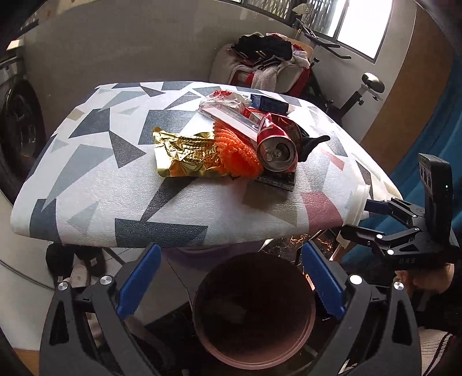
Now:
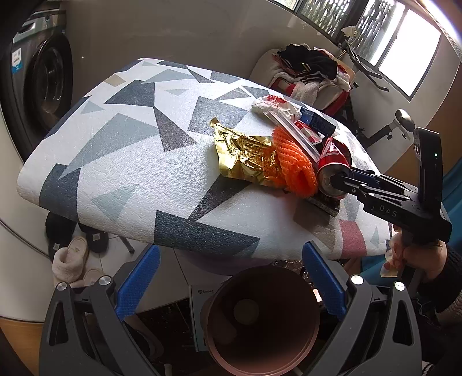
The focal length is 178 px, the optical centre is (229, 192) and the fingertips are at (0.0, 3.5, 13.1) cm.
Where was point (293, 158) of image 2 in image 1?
[224, 144]
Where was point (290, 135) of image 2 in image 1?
[224, 123]
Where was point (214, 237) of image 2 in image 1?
[164, 232]
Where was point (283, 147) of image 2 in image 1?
[218, 136]
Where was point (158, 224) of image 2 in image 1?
[117, 230]
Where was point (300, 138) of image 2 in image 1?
[238, 123]
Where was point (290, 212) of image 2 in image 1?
[239, 196]
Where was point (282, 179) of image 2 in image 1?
[225, 166]
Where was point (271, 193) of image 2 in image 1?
[218, 182]
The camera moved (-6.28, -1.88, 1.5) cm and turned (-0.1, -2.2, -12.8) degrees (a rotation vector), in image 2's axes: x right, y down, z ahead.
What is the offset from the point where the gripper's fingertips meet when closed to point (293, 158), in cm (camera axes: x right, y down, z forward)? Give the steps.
Same point in image 1: (224, 144)
Lens distortion: too large to triangulate
Depth ≈ 20.3 cm
Right of the camera ≈ 7.7 cm
Down from the camera ≈ -4.0 cm
Offset = (right, down, depth) - fingertips = (7.7, -4.0, 20.3) - (0.0, 3.5, 13.1) = (7.7, -7.5, 7.2) cm
Is that point where the fingertips would close? no
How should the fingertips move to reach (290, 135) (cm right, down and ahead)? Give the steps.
Same point in image 1: (224, 123)
Lens distortion: too large to triangulate
Depth ≈ 23.7 cm
Right of the camera ≈ 8.7 cm
Down from the camera ≈ -8.2 cm
Offset = (right, down, depth) - fingertips = (8.7, -8.2, 23.7) - (0.0, 3.5, 13.1) = (8.7, -11.7, 10.6) cm
Is that point where the fingertips would close? no
